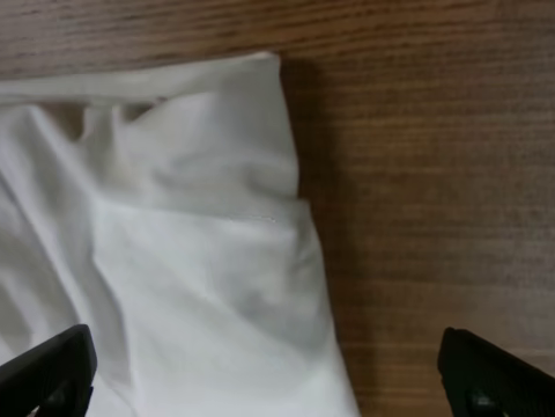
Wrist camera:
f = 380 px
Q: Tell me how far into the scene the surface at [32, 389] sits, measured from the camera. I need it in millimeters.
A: 70
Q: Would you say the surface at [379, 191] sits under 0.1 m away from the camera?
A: no
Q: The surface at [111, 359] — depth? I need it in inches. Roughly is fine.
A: 6
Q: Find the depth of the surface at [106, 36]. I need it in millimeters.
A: 134
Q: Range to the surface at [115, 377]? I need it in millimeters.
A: 159
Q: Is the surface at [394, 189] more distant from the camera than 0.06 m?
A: yes
